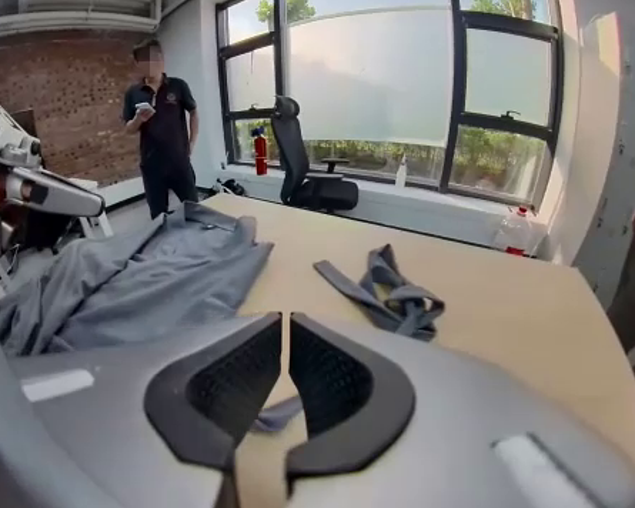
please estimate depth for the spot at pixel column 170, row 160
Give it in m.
1.084 metres.
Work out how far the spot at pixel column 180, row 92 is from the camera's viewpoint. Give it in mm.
928 millimetres.
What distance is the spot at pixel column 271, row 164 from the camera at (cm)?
234.1 centimetres.
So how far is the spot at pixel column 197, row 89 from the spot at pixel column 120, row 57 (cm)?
130.4 centimetres.
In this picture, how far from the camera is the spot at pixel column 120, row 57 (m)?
1.318 metres.
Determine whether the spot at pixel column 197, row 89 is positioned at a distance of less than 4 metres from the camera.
Yes.
